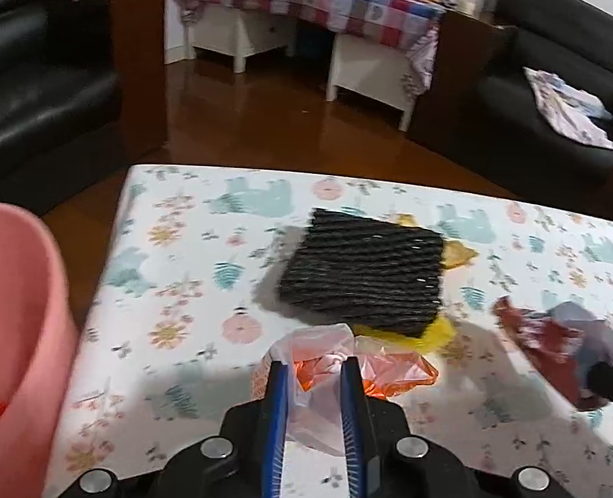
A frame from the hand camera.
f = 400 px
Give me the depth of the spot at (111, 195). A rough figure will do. 106 cm
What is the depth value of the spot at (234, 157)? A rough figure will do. 128 cm
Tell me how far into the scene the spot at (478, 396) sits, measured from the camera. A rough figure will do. 22 cm
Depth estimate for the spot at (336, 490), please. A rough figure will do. 17 cm
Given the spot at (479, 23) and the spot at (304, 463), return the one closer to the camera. the spot at (304, 463)
